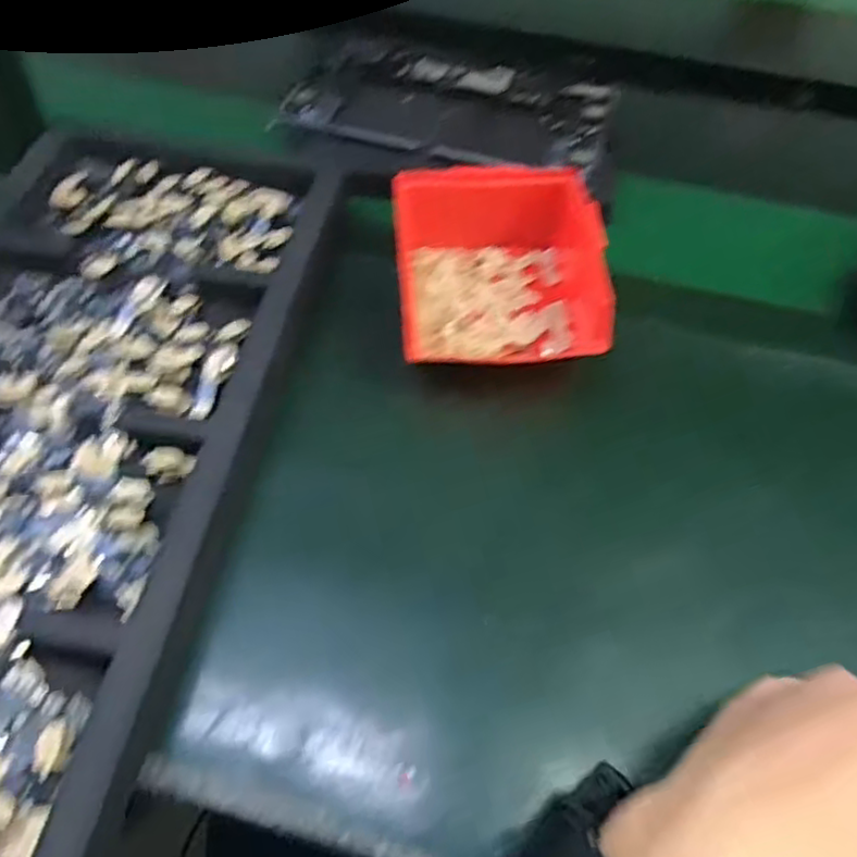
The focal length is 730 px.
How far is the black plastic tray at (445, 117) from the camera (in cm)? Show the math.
Edges: (287, 91), (610, 184)
Real size ≈ 28.0 cm
Size in pixels = √((610 - 287)² + (184 - 91)²) = 336 px
Distance from the camera = focal length × real size / size in pixels = 730 × 28.0 / 336 = 60.8 cm
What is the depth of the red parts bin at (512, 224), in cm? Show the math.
Edges: (396, 267), (609, 269)
Real size ≈ 13.7 cm
Size in pixels = √((609 - 396)² + (269 - 267)²) = 213 px
Distance from the camera = focal length × real size / size in pixels = 730 × 13.7 / 213 = 47.0 cm
